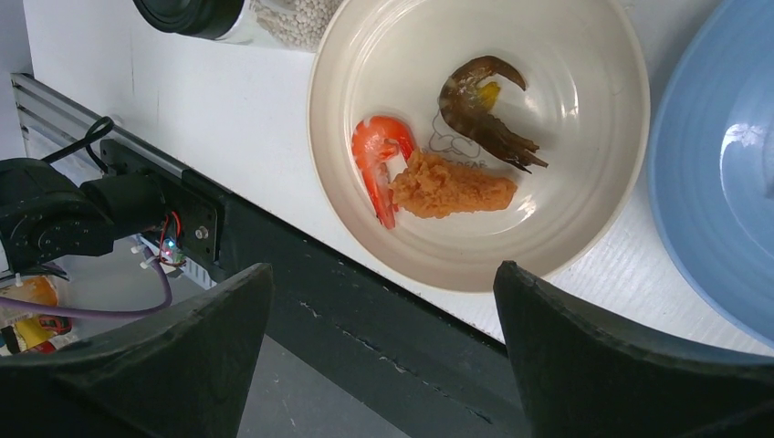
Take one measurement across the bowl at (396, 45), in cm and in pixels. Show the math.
Physical size ≈ 19.6 cm
Edges: (310, 146), (644, 146)
Size in the image = 644 - 310 = 334 px
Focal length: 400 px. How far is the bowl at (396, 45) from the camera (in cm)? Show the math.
Depth = focal length · physical size / size in the image = 400 · 19.6 / 334 = 23.5 cm
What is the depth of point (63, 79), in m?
0.462
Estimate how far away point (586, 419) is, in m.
0.083
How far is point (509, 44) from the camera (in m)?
0.213
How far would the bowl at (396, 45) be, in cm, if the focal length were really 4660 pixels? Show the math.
Depth = focal length · physical size / size in the image = 4660 · 19.6 / 334 = 273.5 cm
